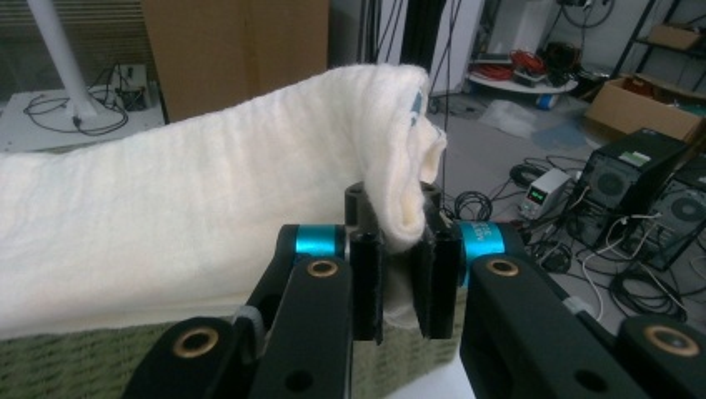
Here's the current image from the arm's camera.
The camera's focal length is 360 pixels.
(1) The spot at pixel (295, 165) is how far from the camera?
a) 34 centimetres b) 16 centimetres
Solution: b)
(2) The spot at pixel (190, 167) is how far from the camera?
a) 6 centimetres b) 16 centimetres c) 28 centimetres d) 10 centimetres
Solution: b)
(3) The spot at pixel (565, 132) is how far from the camera?
a) 222 centimetres b) 129 centimetres
Solution: a)
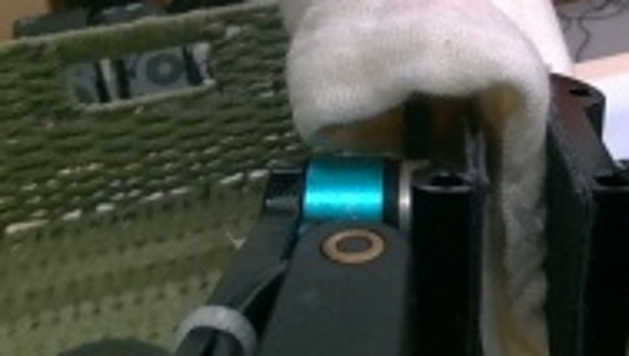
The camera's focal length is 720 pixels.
(4) The spot at pixel (24, 217) is how far from the camera?
a) 46 centimetres b) 16 centimetres c) 32 centimetres d) 23 centimetres
Solution: a)
(5) The spot at pixel (361, 311) is how far from the camera?
a) 6 centimetres b) 3 centimetres
Solution: a)
(6) The spot at pixel (341, 317) is how far from the camera?
a) 1 centimetre b) 6 centimetres c) 2 centimetres d) 4 centimetres
Solution: b)
